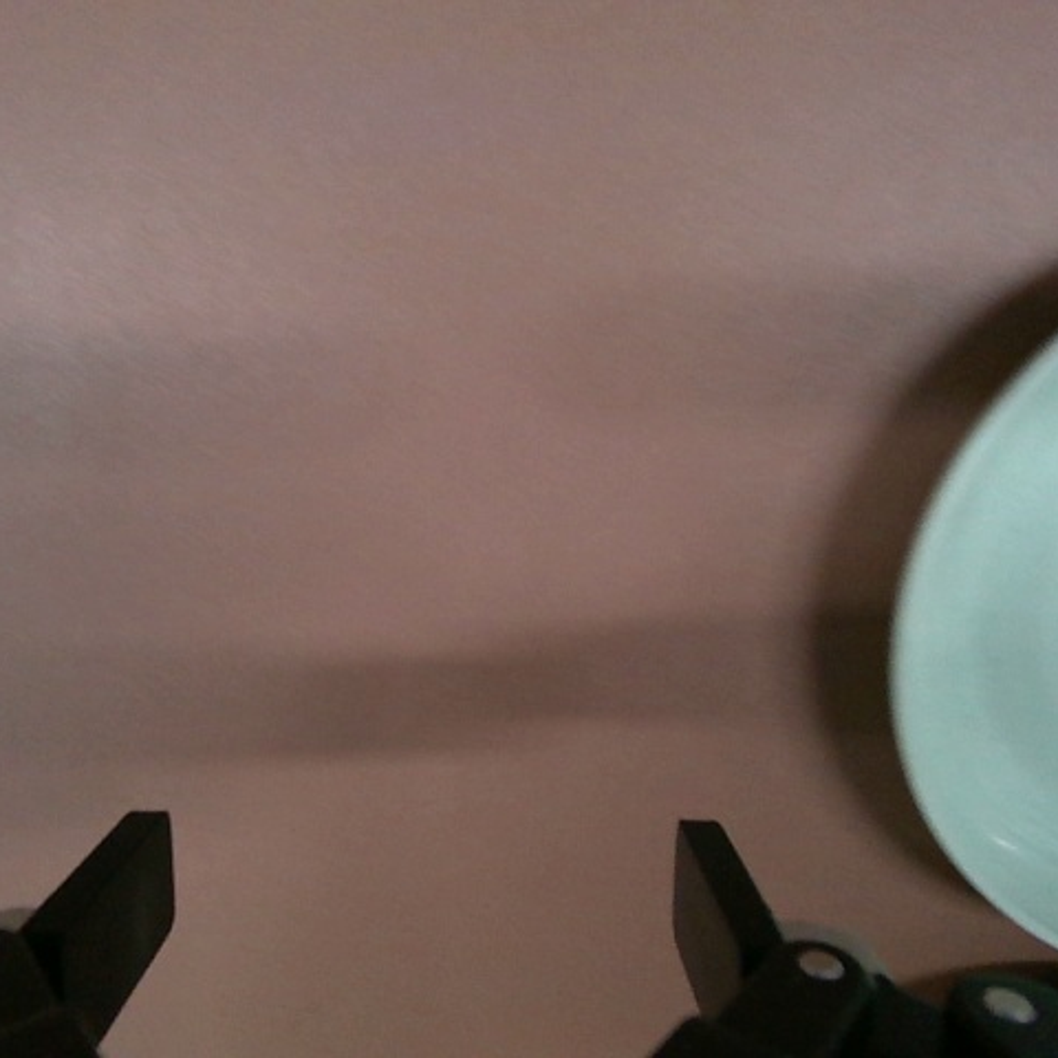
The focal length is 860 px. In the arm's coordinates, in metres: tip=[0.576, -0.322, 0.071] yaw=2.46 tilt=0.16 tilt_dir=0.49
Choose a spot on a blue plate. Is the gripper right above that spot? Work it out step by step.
Blue plate: pixel (1037, 607)
Where the gripper would land: (456, 701)
Offset right in the picture ≈ 0.147 m
Offset up in the picture ≈ 0.030 m
Picture right, in the arm's axes = (cos(yaw), sin(yaw)) = (cos(2.46), sin(2.46)) = (-0.777, 0.630)
Picture up, in the arm's axes = (-sin(yaw), cos(yaw)) = (-0.630, -0.777)
Move = offset right × picture right + offset up × picture up = 0.147 × (-0.777, 0.630) + 0.030 × (-0.630, -0.777) = (-0.133, 0.069) m
Target = tip + move = (0.576, -0.322) + (-0.133, 0.069) = (0.443, -0.253) m
Distance to move = √((-0.133)² + 0.069²) = 0.150 m
Lined up (within 0.02 m)? 0.150 ≥ 0.02, so no
